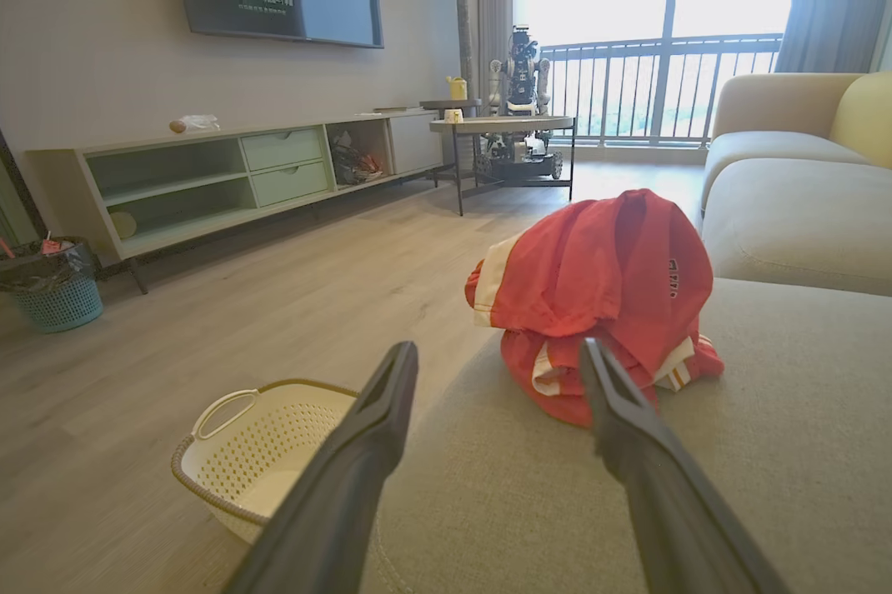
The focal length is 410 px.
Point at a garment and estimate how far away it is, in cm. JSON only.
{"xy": [603, 292], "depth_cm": 27.0}
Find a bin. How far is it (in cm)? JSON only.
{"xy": [46, 284], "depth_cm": 116.4}
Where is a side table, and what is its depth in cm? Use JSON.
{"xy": [503, 125], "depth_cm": 201.3}
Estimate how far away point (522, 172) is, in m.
2.807
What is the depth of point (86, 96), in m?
1.394
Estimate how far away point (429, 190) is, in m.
2.858
